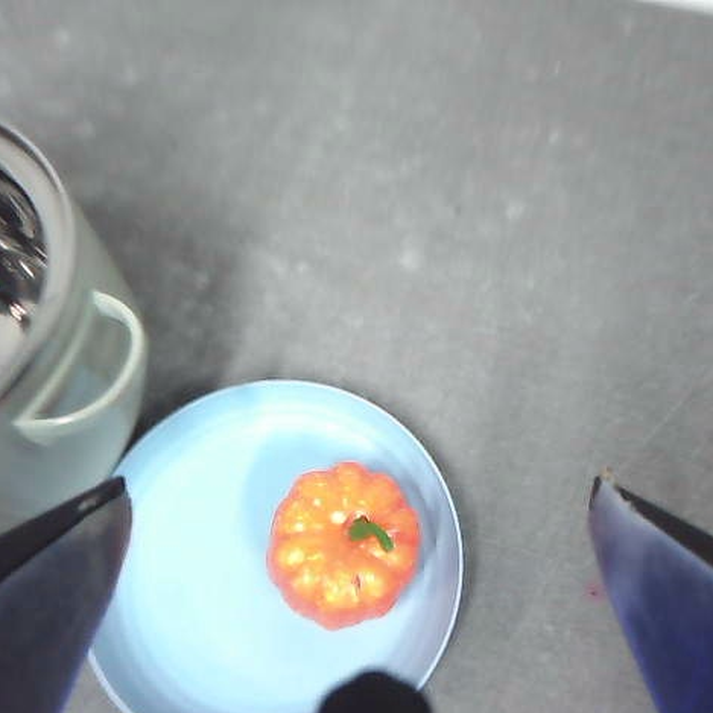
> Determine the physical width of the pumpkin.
approximately 73 mm
